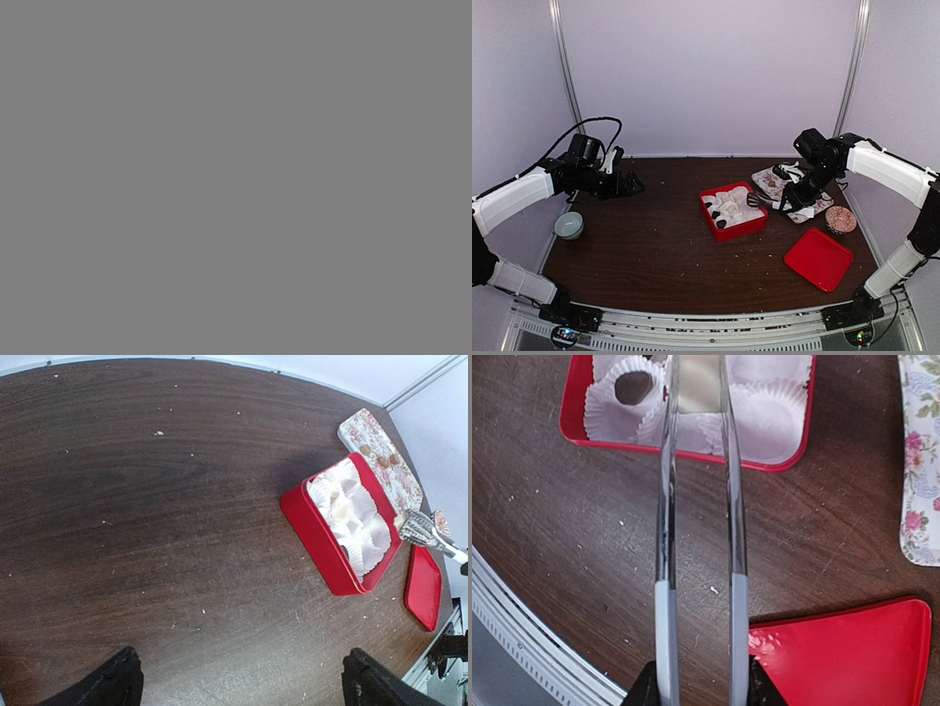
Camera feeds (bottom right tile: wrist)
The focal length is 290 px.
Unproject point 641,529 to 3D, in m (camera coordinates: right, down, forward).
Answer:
(-0.059, 0.000, 0.256)

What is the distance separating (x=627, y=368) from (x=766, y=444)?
0.134m

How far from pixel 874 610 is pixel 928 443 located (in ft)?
0.478

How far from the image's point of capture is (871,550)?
0.206 metres

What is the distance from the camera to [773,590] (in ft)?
0.766

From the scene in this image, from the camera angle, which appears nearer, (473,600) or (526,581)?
(526,581)

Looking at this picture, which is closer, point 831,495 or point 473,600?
point 831,495

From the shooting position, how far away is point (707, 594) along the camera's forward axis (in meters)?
0.250

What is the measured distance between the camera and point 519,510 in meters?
0.300

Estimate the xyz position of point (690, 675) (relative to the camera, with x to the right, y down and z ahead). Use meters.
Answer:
(-0.015, 0.151, 0.271)

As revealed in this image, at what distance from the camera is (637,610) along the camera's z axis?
0.273 meters

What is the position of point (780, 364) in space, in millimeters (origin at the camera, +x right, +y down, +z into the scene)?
(59, -129, 191)

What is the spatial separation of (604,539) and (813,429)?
21.3 cm

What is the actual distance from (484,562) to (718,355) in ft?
1.410

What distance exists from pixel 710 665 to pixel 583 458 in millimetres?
241

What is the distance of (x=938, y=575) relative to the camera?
0.191 meters

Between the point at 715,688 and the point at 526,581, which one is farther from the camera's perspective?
the point at 526,581

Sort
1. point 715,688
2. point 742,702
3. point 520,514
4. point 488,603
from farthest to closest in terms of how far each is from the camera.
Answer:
point 488,603, point 520,514, point 715,688, point 742,702

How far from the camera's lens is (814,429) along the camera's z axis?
20.3 centimetres

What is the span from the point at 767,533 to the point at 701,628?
109 mm

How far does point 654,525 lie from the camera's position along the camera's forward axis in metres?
0.252

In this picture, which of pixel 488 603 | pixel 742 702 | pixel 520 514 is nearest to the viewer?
pixel 742 702

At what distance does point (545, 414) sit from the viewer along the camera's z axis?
267 mm
